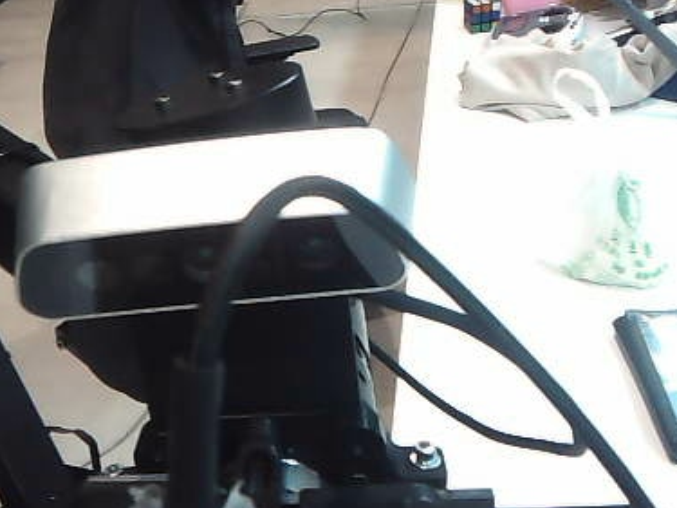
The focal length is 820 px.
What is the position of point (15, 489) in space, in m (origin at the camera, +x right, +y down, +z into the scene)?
(-0.205, 0.149, 0.519)

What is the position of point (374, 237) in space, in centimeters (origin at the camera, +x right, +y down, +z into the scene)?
(0.7, -0.3, 16.6)

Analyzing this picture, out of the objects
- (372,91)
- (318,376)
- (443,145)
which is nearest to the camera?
(318,376)

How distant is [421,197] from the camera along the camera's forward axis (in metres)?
1.07

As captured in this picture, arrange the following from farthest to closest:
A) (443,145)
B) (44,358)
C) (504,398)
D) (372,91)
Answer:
(372,91) → (44,358) → (443,145) → (504,398)

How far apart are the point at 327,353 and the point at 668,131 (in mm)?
1095

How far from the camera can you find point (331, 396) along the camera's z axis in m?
0.21

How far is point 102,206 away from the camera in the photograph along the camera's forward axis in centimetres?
16.1

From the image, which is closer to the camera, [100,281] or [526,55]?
[100,281]

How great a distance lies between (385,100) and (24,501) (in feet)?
8.99

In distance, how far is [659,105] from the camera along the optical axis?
125.6cm

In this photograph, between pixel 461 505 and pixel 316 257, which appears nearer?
pixel 316 257

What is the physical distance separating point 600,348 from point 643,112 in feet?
1.82

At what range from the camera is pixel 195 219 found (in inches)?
6.11

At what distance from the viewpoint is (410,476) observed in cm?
22.2

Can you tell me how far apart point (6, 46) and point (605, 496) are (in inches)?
167.71

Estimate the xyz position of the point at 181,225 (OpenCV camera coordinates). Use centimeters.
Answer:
(-3.0, -0.5, 15.5)

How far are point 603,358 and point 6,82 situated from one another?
3.56 meters

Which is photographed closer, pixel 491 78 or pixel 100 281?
pixel 100 281

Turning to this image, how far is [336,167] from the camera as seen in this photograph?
0.16m

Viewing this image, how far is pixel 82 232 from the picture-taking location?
0.16 meters

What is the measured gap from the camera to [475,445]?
725mm

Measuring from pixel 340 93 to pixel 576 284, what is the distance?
8.025 feet
